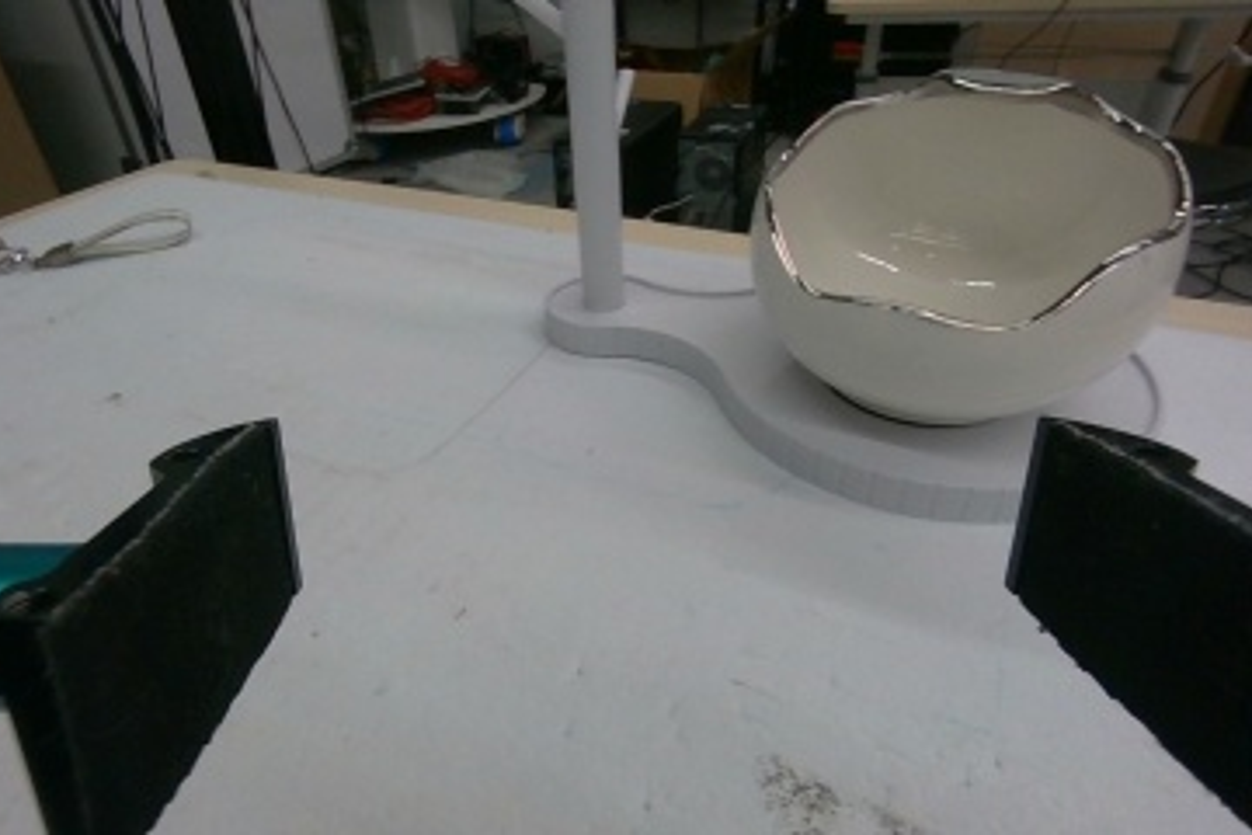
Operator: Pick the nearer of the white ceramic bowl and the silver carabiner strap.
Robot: The white ceramic bowl.
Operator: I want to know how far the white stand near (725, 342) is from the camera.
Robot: 0.326 m.
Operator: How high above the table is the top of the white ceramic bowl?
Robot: 0.112 m.
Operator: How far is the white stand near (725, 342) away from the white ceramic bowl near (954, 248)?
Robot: 0.100 m.
